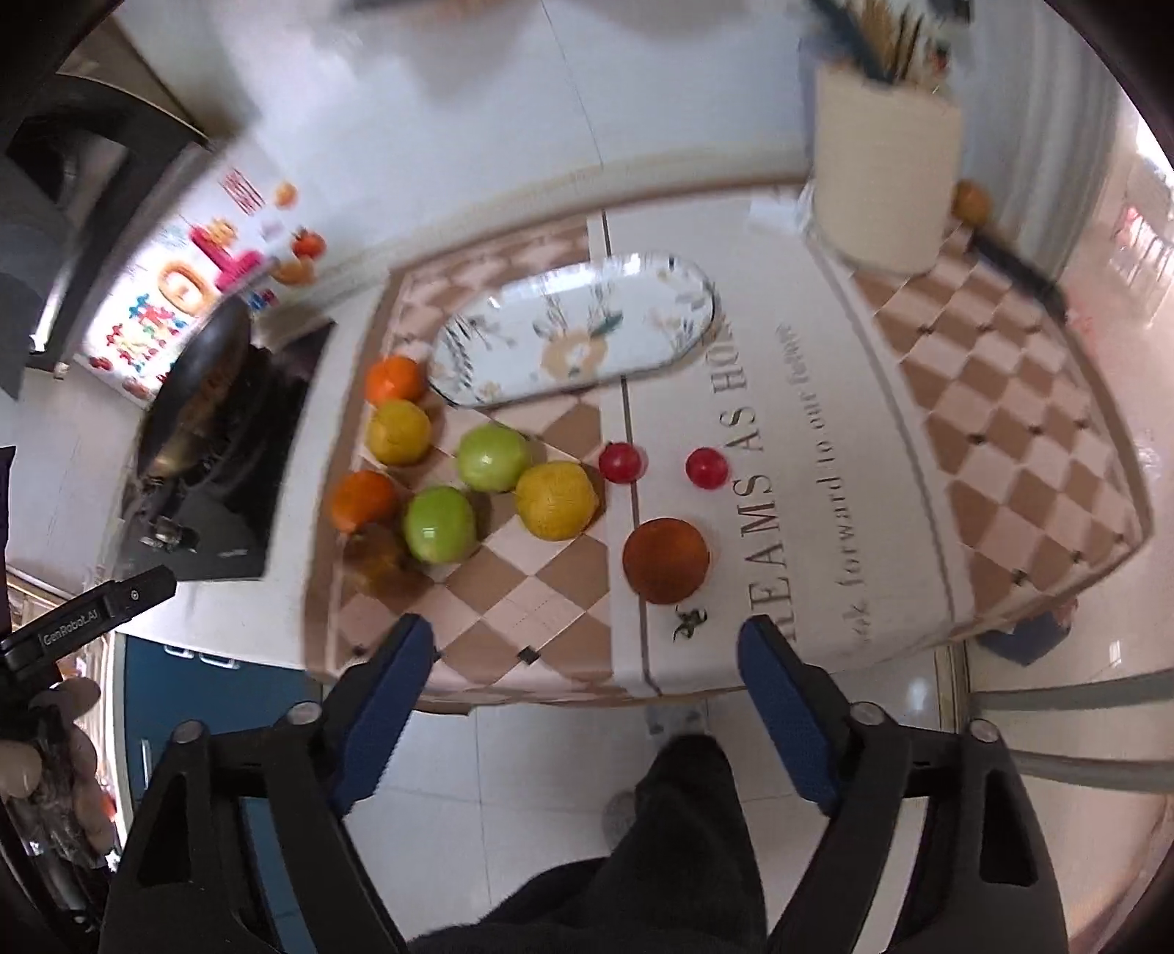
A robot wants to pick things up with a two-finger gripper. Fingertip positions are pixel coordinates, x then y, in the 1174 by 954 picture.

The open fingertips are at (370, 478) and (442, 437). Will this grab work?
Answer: No

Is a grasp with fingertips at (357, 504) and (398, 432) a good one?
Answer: No

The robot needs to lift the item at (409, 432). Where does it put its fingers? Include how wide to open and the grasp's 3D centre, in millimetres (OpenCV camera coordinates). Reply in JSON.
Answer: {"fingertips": [[382, 475], [423, 402]], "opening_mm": 78, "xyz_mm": [-168, -55, 392]}

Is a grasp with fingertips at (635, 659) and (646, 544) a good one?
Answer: No

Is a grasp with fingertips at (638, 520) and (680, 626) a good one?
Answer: Yes

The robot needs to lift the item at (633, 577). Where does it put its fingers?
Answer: [[616, 589], [721, 545]]

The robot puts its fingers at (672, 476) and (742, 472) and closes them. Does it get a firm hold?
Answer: Yes

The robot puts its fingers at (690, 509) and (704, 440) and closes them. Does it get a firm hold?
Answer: Yes

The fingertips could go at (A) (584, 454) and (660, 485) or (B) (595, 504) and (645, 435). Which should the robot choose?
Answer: A

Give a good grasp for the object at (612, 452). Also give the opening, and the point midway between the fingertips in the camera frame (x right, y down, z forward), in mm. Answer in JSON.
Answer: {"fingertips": [[598, 443], [643, 495]], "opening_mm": 60, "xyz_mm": [27, -23, 344]}

